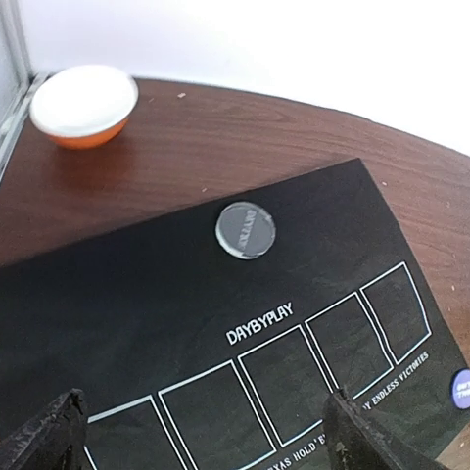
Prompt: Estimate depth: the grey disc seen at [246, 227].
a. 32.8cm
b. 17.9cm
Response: a. 32.8cm

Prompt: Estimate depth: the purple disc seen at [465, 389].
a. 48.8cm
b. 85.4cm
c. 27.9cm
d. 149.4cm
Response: c. 27.9cm

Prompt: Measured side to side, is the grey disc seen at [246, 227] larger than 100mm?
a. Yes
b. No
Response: b. No

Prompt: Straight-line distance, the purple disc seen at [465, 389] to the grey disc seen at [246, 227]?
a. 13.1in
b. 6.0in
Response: a. 13.1in

